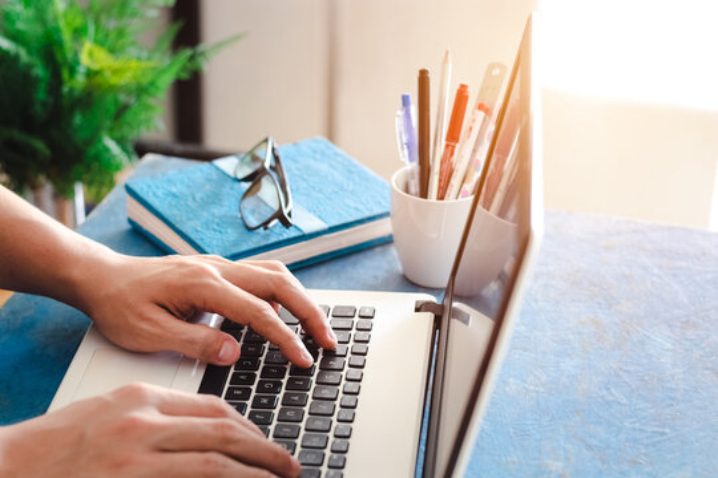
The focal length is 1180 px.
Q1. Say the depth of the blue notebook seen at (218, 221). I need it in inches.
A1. 34.8 inches

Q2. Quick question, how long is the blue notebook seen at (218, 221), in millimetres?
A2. 200 millimetres

